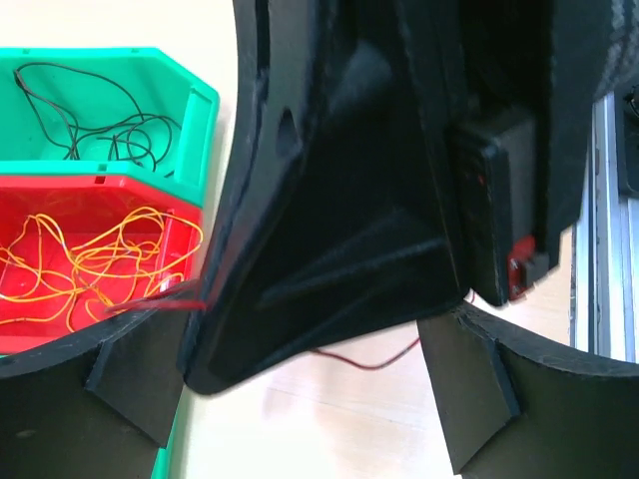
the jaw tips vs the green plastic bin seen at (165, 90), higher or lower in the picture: lower
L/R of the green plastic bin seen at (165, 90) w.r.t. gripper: left
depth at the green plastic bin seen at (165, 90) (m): 0.34
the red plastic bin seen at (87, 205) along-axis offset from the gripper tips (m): 0.12
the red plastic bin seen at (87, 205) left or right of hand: left
